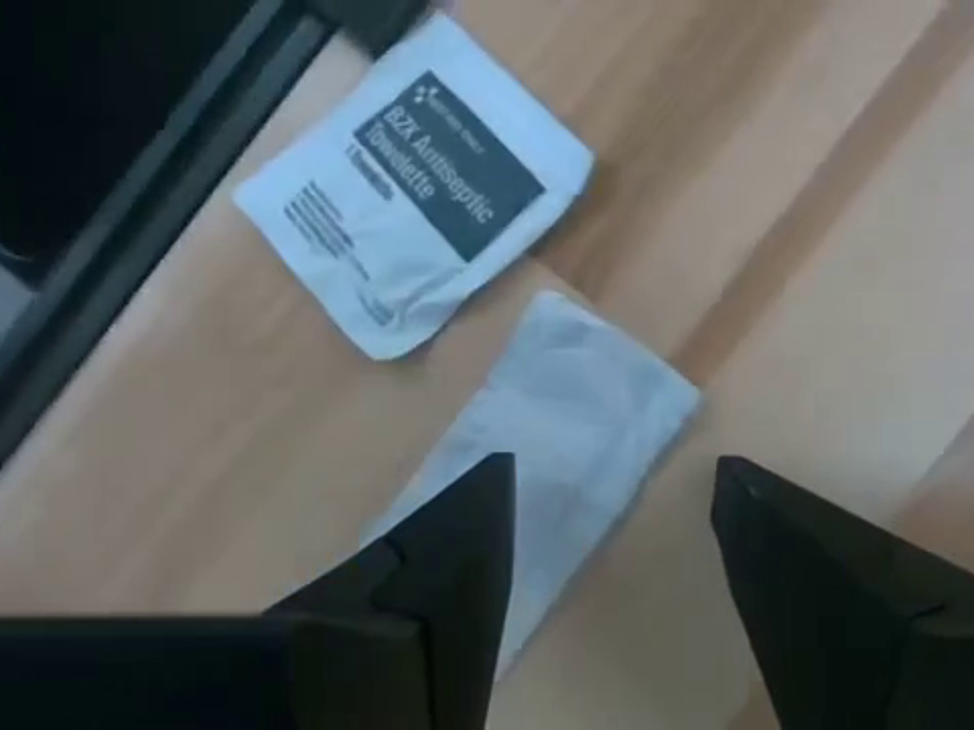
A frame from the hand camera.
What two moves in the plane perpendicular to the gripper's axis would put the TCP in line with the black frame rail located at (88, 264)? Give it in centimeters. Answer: left by 10.5 centimeters / up by 3.0 centimeters
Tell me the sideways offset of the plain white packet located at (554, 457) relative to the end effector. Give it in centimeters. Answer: left by 1.1 centimeters
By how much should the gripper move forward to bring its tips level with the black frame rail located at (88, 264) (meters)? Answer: about 0.034 meters
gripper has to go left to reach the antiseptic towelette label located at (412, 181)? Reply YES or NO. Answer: YES
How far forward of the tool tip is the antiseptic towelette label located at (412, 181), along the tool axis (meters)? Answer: about 0.024 meters
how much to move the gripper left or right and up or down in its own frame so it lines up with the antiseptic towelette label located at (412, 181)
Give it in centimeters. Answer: left by 3.6 centimeters / up by 4.6 centimeters
